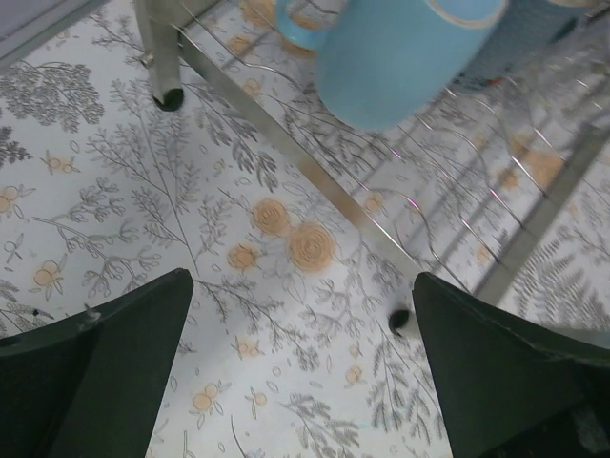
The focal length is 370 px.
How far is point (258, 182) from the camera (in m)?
0.29
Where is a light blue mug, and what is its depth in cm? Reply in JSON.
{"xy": [388, 54], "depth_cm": 19.4}
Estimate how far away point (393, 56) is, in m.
0.19
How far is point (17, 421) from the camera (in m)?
0.07
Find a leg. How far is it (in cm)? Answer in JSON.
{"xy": [162, 66], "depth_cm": 22.9}
